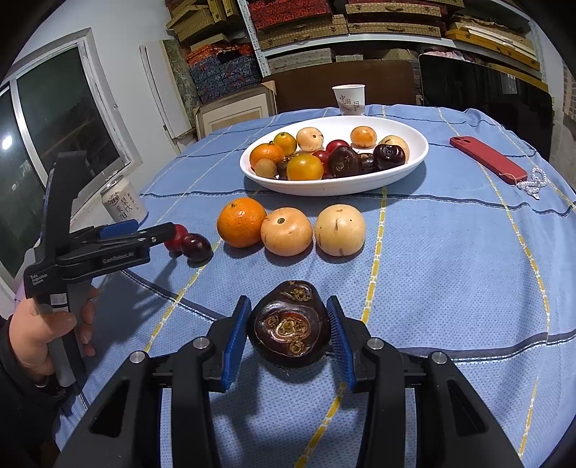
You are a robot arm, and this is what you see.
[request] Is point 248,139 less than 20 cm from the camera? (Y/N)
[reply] N
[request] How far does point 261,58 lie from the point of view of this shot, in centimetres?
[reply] 100.1 cm
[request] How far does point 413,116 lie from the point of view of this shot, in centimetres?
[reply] 39.8 cm
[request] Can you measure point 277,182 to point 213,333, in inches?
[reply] 6.2 in
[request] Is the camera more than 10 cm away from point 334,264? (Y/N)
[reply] Y
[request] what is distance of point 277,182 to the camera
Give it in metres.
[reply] 0.208 m
